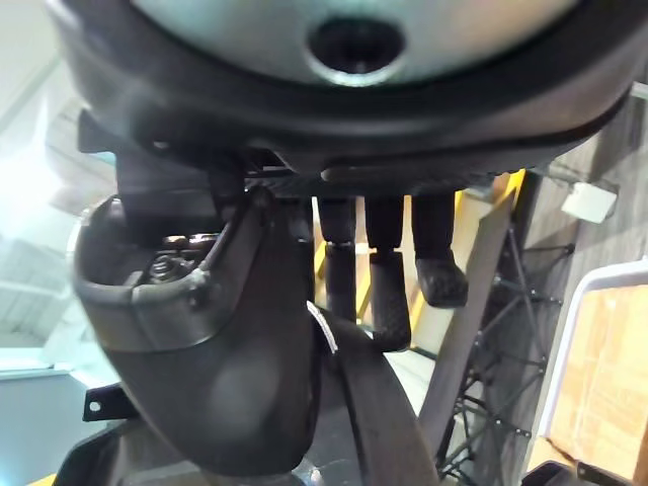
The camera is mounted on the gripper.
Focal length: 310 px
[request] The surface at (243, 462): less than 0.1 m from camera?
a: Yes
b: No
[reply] a
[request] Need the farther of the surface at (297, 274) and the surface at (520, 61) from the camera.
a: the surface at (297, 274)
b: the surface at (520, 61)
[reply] a
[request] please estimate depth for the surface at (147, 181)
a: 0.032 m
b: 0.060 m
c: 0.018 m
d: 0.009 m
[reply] b
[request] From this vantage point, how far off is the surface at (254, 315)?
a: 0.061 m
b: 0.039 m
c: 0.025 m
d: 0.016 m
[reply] a
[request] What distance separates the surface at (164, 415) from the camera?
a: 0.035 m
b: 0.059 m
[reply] b
